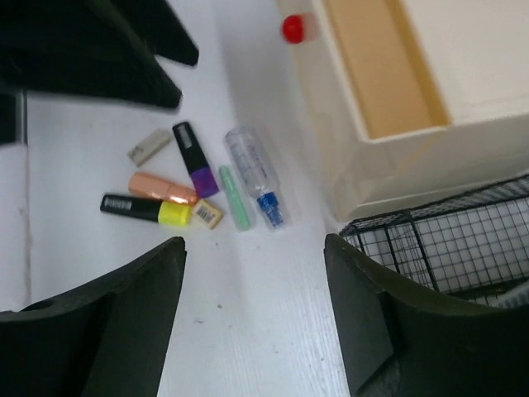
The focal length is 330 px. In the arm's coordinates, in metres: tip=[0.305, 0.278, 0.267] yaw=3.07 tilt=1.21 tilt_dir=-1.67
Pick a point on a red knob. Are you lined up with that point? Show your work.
Red knob: pixel (293, 25)
Going straight down, the gripper lands at: (250, 287)
Error right in the picture ≈ 0.027 m
Error up in the picture ≈ 0.154 m
Picture right, in the arm's axes = (cos(yaw), sin(yaw)) = (cos(3.07), sin(3.07)) = (-0.997, 0.072)
Picture up, in the arm's axes = (-sin(yaw), cos(yaw)) = (-0.072, -0.997)
Move = error right × picture right + error up × picture up = 0.027 × (-0.997, 0.072) + 0.154 × (-0.072, -0.997) = (-0.038, -0.152) m
New position = tip + move = (0.305, 0.278) + (-0.038, -0.152) = (0.267, 0.126) m
Distance to move = √((-0.038)² + (-0.152)²) = 0.157 m
Lined up (within 0.02 m)? 0.157 ≥ 0.02, so no
